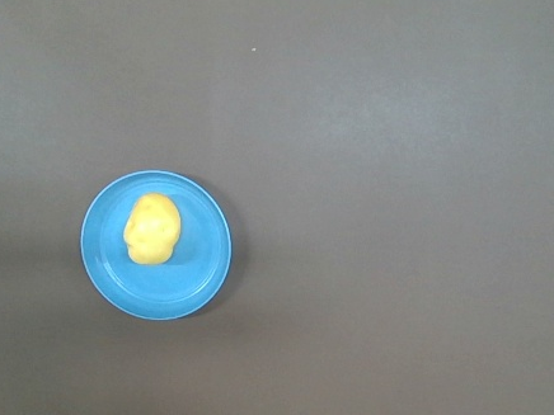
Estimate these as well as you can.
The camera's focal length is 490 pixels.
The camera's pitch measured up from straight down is 5 deg.
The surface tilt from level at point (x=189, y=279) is 4 deg.
